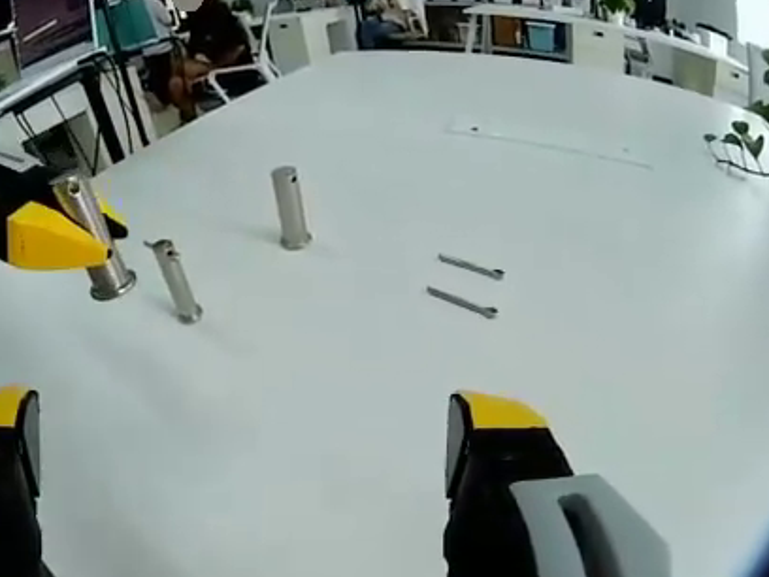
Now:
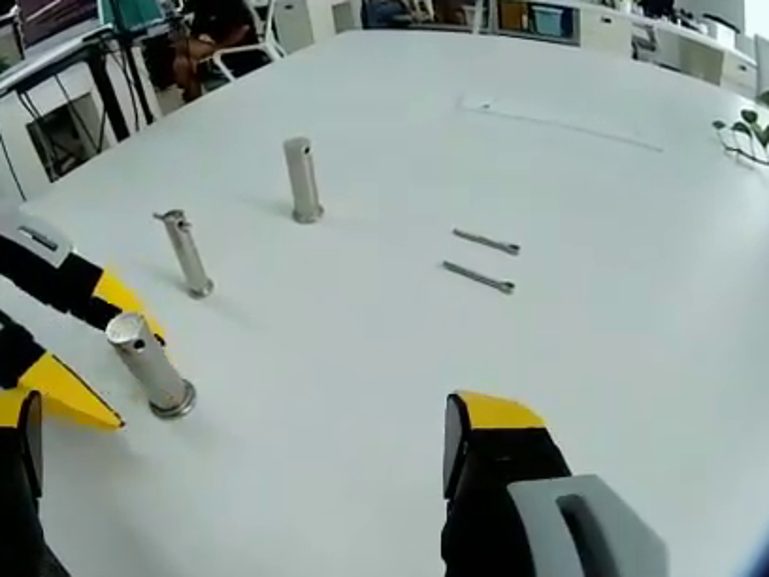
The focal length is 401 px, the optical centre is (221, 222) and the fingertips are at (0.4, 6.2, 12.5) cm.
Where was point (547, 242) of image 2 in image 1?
[532, 265]
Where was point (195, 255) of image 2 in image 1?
[184, 283]
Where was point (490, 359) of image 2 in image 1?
[475, 376]
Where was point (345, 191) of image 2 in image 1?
[334, 216]
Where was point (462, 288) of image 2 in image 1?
[446, 314]
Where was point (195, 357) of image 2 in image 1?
[186, 380]
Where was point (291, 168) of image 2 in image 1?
[278, 196]
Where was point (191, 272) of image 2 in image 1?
[180, 299]
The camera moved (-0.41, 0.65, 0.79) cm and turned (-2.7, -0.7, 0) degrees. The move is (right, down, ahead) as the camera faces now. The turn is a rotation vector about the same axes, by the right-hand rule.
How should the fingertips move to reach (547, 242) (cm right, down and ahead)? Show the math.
In image 1: (532, 265)
Lens distortion: too large to triangulate
Estimated depth ≈ 21.7 cm
Right of the camera ≈ 23.4 cm
Down from the camera ≈ 1.4 cm
Offset = (right, down, depth) − fingertips = (23.4, 1.4, 21.7) − (0.4, 6.2, 12.5) = (23.0, -4.8, 9.2) cm
Would the fingertips close on that exact spot? no
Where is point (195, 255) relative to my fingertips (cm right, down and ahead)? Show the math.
In image 1: (184, 283)
Lens distortion: small
Corrected for the turn = (184, 283) rotated by (2.7, 0.7, 0) degrees = (189, 264)
Disparity in y = 264 − 255 = 9 px, too small to triangulate
Estimated depth ≈ 25.7 cm
Right of the camera = (x − centre x) × depth / focal length = (195 − 221) × 25.7 / 401 = -1.7 cm
Down from the camera = (y − centre y) × depth / focal length = (255 − 222) × 25.7 / 401 = 2.1 cm
Offset = (right, down, depth) − fingertips = (-1.7, 2.1, 25.7) − (0.4, 6.2, 12.5) = (-2.1, -4.1, 13.2) cm
Would the fingertips close on that exact spot? no
